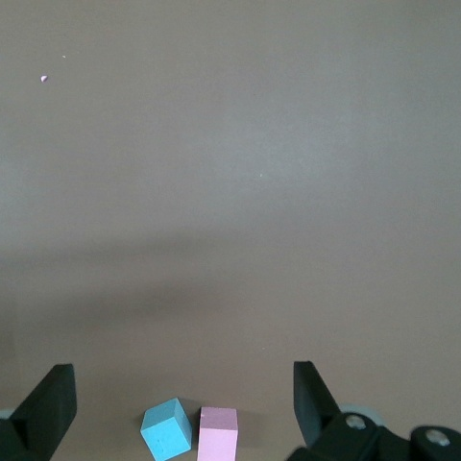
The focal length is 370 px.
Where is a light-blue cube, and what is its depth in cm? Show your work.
Location: (165, 427)
Opposite edges: (145, 440), (188, 421)
Apparent size = sqrt((188 - 145)^2 + (440 - 421)^2) = 47 px
True size ≈ 7.4 cm
Depth = focal length * true size / apparent size = 370 * 7.4 / 47 = 58.3 cm
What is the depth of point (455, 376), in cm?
61.1
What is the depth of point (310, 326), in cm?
60.7
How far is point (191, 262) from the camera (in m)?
0.600
